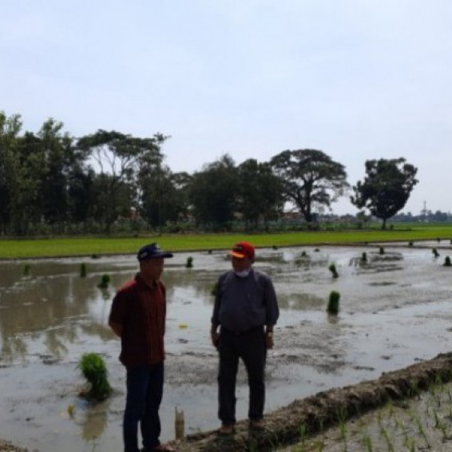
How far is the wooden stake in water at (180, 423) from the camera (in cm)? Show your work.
Endpoints: (179, 407), (178, 439)
Real size ≈ 27.4 cm
Apparent size = √((179 − 178)² + (439 − 407)²) = 32 px
Focal length ≈ 550 px
Distance from the camera = focal length × real size ÷ apparent size = 550 × 27.4 ÷ 32 = 470.9 cm
